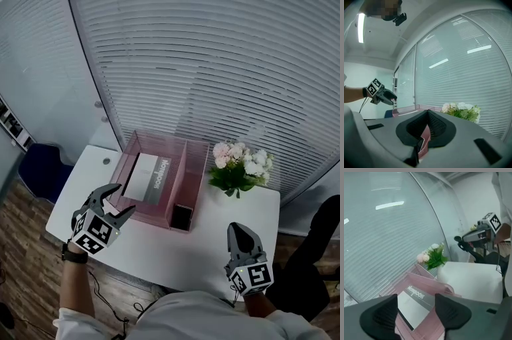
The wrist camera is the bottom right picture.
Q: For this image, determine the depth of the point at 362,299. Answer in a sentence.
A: The camera is separated from the point at 362,299 by 209 millimeters.
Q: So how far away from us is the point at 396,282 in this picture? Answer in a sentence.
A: Measured from the camera, the point at 396,282 is 364 millimeters away.
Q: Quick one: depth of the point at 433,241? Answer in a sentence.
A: In this image, the depth of the point at 433,241 is roughly 695 millimeters.
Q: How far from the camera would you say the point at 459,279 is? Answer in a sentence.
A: The point at 459,279 has a depth from the camera of 543 millimeters.
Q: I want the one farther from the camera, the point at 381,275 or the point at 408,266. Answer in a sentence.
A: Of the point at 381,275 and the point at 408,266, the more distant from the viewpoint is the point at 408,266.
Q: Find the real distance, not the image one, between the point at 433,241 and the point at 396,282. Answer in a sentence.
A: The 3D distance between the point at 433,241 and the point at 396,282 comes to 542 millimeters.
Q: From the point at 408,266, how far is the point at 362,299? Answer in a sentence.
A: In the real scene, the point at 408,266 and the point at 362,299 are separated by 400 millimeters, point to point.
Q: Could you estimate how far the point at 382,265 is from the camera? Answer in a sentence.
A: Seen from the camera, the point at 382,265 lies at a depth of 337 millimeters.
